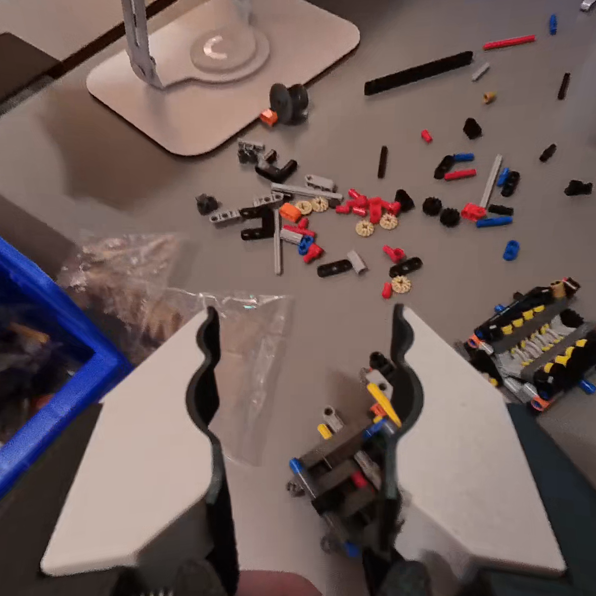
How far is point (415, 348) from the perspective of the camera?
10.8 centimetres

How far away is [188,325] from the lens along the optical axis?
0.12m

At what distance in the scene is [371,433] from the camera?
199 millimetres

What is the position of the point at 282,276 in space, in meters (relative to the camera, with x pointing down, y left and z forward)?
(-0.012, 0.010, 0.286)

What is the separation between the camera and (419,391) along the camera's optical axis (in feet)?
0.30

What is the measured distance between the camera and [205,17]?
45.4cm

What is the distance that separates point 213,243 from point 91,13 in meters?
0.35

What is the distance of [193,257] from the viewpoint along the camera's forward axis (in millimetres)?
300

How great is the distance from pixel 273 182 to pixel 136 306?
0.14 metres

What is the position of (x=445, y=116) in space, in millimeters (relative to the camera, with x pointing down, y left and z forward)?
(-147, -123, 361)

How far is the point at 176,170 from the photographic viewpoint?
0.35 m

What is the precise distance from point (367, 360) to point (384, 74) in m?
0.28

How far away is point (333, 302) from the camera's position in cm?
27.3

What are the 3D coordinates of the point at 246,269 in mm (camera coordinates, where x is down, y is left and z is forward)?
(-17, 35, 291)

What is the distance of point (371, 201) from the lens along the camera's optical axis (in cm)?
31.0
